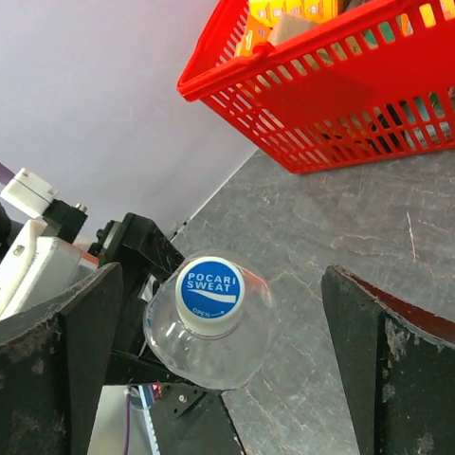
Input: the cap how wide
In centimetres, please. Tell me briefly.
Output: Around 2.8 centimetres across.
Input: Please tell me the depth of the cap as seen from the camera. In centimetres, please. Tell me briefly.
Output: Approximately 15.6 centimetres.
